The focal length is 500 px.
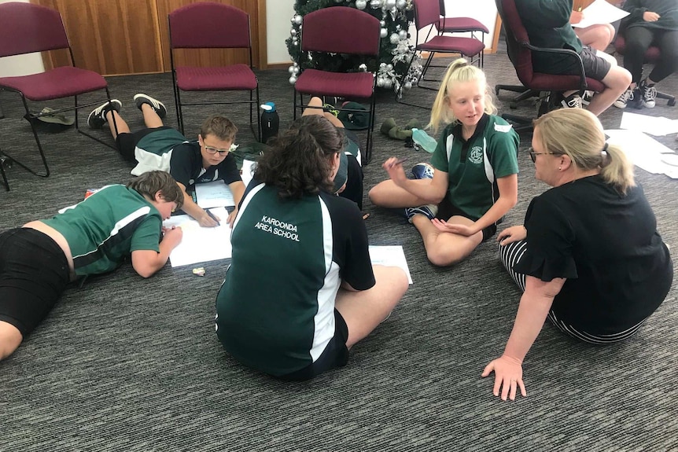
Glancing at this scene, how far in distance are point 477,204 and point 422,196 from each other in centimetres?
25

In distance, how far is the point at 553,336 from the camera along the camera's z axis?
183cm

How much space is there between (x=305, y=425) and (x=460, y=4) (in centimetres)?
467

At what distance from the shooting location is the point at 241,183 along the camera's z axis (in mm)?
2543

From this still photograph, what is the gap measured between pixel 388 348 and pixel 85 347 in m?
1.05

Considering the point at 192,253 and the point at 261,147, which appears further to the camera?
the point at 261,147

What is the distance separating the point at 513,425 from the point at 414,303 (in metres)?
0.61

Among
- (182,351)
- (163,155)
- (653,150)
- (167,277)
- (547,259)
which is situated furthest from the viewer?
(653,150)

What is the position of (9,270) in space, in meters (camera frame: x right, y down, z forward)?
(-1.13, 0.15, 1.70)

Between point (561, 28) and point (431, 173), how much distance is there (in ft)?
4.44

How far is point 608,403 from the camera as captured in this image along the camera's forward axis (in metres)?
1.58

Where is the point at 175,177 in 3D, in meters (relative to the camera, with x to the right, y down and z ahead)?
(-0.77, -0.23, 2.36)

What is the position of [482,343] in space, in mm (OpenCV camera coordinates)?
(519, 424, 1802)

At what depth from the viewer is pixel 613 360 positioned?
1.74 m

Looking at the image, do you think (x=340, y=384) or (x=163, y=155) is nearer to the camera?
(x=340, y=384)

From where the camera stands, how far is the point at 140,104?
3330 millimetres

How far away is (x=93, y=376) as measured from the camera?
5.27ft

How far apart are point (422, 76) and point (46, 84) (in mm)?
3092

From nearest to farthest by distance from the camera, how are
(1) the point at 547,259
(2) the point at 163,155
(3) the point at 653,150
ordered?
(1) the point at 547,259 < (2) the point at 163,155 < (3) the point at 653,150

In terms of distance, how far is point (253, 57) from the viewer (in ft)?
15.3

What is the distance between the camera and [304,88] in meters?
2.89

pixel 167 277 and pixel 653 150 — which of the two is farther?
pixel 653 150

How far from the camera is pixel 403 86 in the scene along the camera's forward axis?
4098 mm
